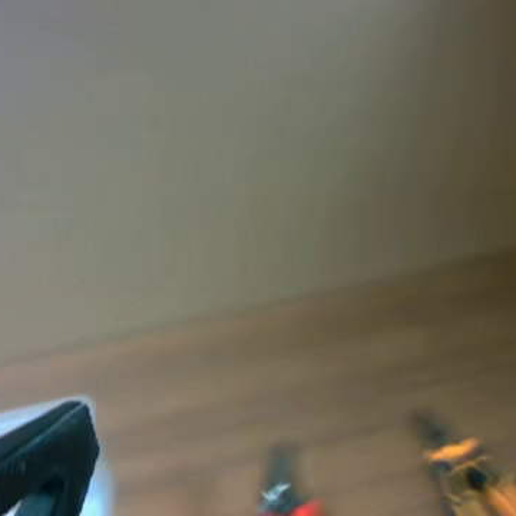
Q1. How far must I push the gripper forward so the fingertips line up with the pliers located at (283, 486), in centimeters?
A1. ~20.6 cm.

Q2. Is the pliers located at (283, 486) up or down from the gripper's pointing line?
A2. Down.

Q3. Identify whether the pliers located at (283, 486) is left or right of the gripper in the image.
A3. Left.

